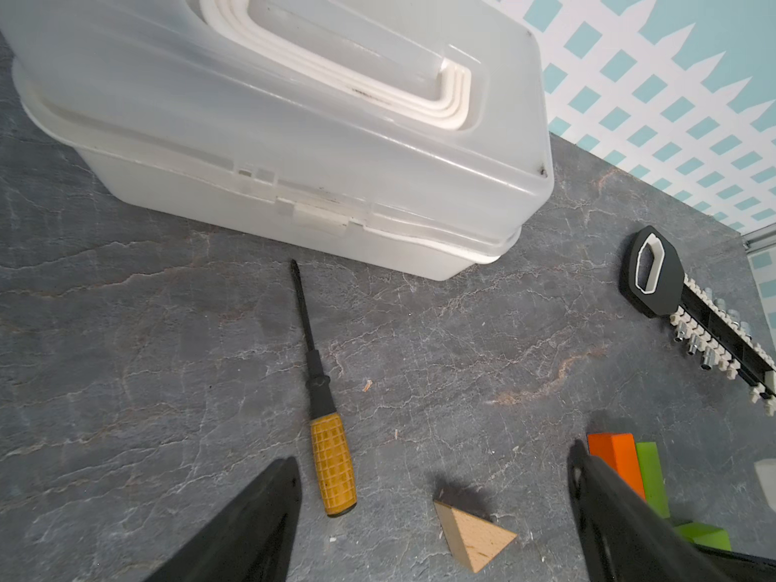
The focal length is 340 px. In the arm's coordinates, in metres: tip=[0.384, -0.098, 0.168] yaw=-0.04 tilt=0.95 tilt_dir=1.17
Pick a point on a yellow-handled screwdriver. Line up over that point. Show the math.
Yellow-handled screwdriver: pixel (334, 467)
Spot straight below the gripper: (332, 459)
Offset right in the image ≈ 0.001 m
Offset up in the image ≈ -0.004 m
Image right, in the arm's axes = (cos(yaw), sin(yaw)) = (cos(-0.04), sin(-0.04)) = (0.999, -0.040)
Image up, in the arm's axes = (-sin(yaw), cos(yaw)) = (0.040, 0.999)
Move = offset right * image right + offset up * image up = 0.001 * (0.999, -0.040) + (-0.004) * (0.040, 0.999) = (0.001, -0.004) m
Target = tip + move = (0.384, -0.098) + (0.001, -0.004) = (0.385, -0.102) m
Length of the move = sqrt(0.001^2 + (-0.004)^2) = 0.004 m
Lined up before moving (within 0.02 m)? 0.004 < 0.02, so yes
